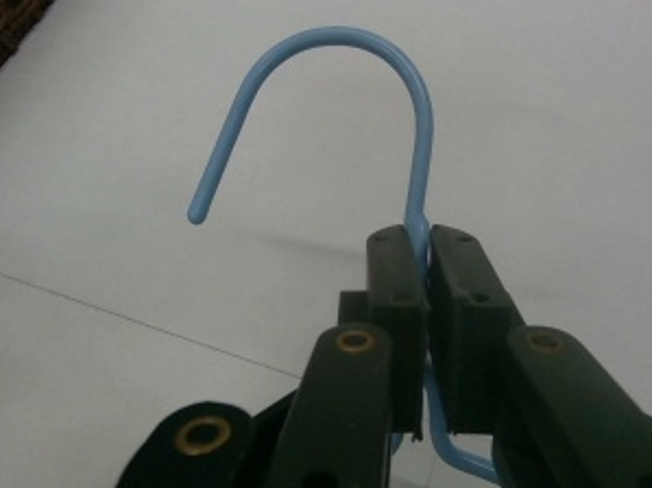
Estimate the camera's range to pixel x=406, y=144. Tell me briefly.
Depth: 0.202 metres.

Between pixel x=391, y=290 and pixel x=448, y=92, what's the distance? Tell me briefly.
Looks like 0.155 metres.

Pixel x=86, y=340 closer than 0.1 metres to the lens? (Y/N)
N

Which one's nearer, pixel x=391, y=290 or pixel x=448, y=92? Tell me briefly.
Pixel x=391, y=290.

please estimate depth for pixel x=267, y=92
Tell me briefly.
0.233 metres from the camera.

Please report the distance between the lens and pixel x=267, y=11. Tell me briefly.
That's 0.257 metres.

